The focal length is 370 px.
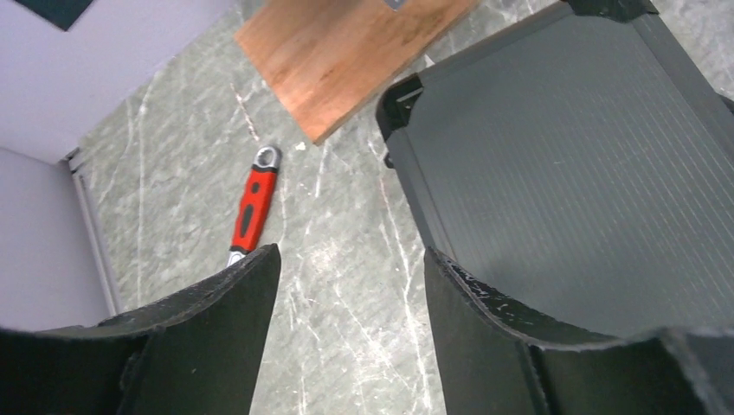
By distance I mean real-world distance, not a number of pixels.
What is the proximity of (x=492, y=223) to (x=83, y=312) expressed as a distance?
0.56 meters

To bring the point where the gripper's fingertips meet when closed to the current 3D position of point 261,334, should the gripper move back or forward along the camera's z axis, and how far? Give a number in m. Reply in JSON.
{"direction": "back", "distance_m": 0.022}

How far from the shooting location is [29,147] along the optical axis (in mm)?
577

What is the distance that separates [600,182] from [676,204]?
0.141 feet

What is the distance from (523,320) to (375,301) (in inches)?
12.36

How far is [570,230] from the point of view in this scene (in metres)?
0.24

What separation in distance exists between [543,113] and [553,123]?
0.01 m

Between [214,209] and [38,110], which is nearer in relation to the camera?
[214,209]

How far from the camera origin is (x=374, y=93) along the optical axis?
1.401 ft

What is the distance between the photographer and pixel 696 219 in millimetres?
222

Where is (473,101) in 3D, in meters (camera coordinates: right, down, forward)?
(0.083, -0.083, 0.286)

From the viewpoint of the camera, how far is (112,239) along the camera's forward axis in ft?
1.73

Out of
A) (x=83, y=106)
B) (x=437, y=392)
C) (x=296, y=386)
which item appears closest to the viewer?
(x=437, y=392)

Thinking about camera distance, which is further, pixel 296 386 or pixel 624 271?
pixel 296 386

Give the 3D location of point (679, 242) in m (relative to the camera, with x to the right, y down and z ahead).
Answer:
(0.189, 0.020, 0.223)

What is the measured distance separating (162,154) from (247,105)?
0.493ft

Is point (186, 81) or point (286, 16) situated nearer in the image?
point (286, 16)

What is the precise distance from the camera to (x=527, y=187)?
0.850ft

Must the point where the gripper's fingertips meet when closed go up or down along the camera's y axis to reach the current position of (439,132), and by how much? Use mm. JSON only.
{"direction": "up", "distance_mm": 77}

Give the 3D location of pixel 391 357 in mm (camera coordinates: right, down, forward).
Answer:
(25, 145, 365)

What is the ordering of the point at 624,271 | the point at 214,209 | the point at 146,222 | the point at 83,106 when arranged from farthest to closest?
the point at 83,106, the point at 146,222, the point at 214,209, the point at 624,271

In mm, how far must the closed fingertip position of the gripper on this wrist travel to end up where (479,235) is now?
143

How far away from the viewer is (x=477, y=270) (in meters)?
0.26

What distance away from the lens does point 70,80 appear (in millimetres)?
525

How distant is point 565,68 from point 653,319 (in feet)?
0.58

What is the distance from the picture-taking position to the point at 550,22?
27.9 centimetres

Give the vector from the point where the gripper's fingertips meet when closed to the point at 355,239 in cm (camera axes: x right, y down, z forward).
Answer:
(-0.6, 1.4, 25.4)
